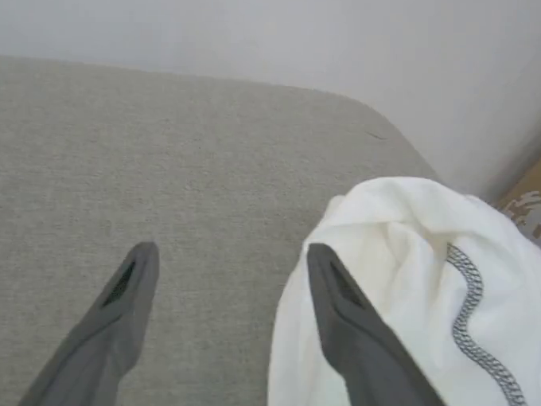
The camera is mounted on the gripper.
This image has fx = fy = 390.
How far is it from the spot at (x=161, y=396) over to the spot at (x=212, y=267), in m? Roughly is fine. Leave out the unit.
0.07
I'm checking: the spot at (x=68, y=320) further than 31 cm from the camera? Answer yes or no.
no
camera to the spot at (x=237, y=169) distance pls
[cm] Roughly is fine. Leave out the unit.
28
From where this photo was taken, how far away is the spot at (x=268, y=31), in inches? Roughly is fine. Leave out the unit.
20
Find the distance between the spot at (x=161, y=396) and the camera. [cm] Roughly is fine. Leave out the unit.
15
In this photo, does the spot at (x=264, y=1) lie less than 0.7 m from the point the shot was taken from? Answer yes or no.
yes
